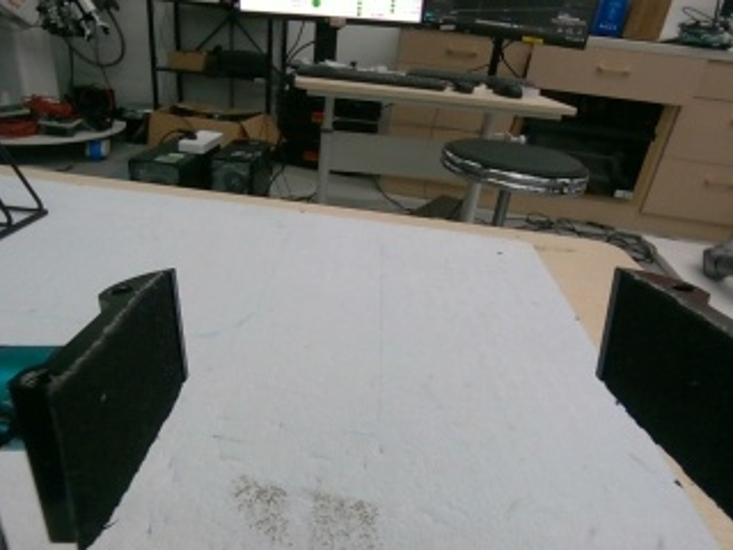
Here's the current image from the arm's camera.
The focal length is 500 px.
**How far away from the viewer does the spot at x=642, y=525 sit?
A: 85 millimetres B: 185 millimetres**
B: 185 millimetres

**Compute the depth of the spot at x=209, y=179 in camera coordinates.
A: 2613 millimetres B: 3983 millimetres C: 6071 millimetres D: 1714 millimetres**
D: 1714 millimetres

**which one closer to camera, the spot at x=367, y=507 or the spot at x=489, y=431?
A: the spot at x=367, y=507 B: the spot at x=489, y=431**
A: the spot at x=367, y=507

**need distance the spot at x=642, y=525 to the spot at x=724, y=88
A: 1745 millimetres B: 1148 millimetres C: 2651 millimetres**
C: 2651 millimetres

